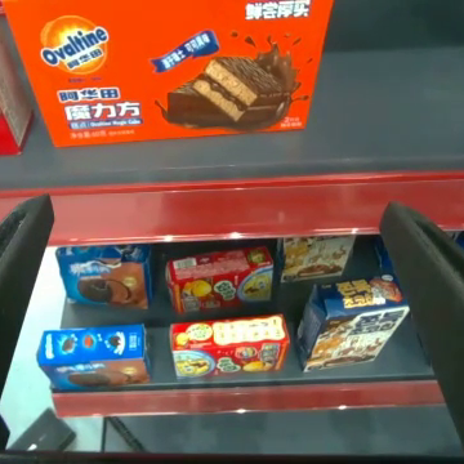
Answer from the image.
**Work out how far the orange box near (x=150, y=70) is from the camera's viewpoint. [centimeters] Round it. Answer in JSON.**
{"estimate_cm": 24}

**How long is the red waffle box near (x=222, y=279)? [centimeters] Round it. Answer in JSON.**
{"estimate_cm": 14}

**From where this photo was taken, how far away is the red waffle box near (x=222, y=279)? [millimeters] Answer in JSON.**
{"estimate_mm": 579}

